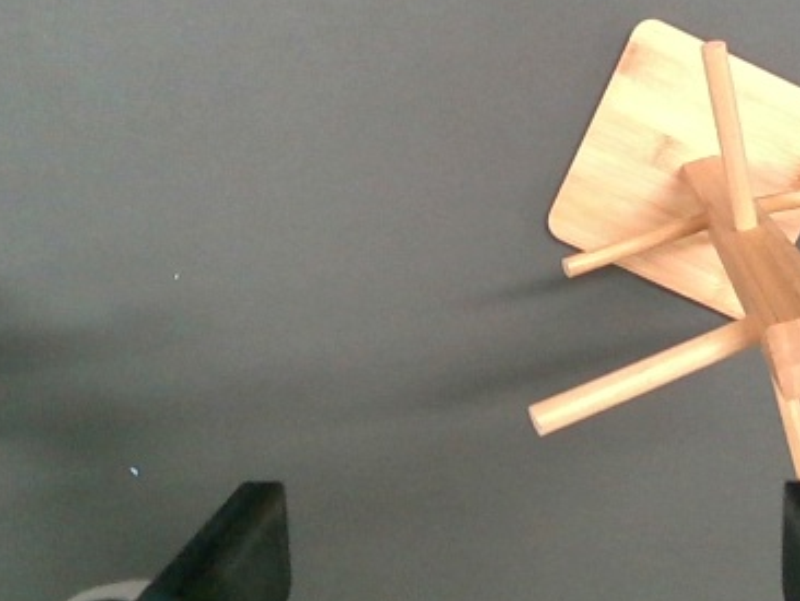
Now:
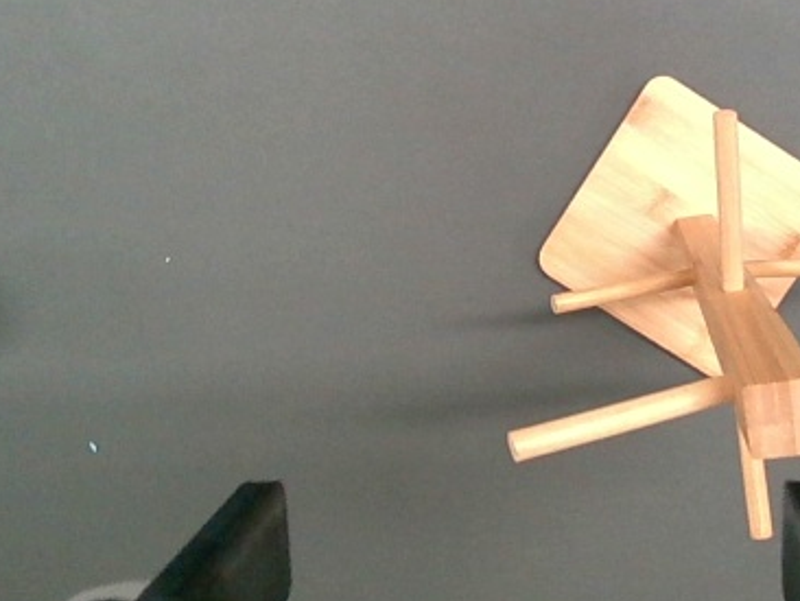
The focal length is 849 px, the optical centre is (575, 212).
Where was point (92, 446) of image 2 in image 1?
[132, 470]
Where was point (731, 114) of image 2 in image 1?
[719, 46]
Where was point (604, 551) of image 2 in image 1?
[654, 508]
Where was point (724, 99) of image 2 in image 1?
[715, 34]
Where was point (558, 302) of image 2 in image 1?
[570, 265]
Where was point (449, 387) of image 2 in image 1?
[476, 366]
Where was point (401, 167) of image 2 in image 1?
[395, 150]
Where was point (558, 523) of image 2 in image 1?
[605, 486]
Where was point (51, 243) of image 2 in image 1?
[58, 276]
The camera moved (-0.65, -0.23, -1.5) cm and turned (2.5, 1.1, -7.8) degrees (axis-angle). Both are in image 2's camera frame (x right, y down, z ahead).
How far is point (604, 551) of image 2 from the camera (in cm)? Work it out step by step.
Match in image 1: (654, 508)
Lens distortion: small
With the camera's turn undone = (654, 508) rotated by (-2.5, -1.1, 7.8) degrees = (595, 557)
Parallax in x = 595 − 604 = -9 px, too small to triangulate
Depth ≈ 63.4 cm
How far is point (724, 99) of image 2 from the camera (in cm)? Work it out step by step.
Match in image 1: (715, 34)
Lens distortion: small
With the camera's turn undone = (715, 34) rotated by (-2.5, -1.1, 7.8) degrees = (717, 92)
Parallax in x = 717 − 724 = -7 px, too small to triangulate
Depth ≈ 58.5 cm
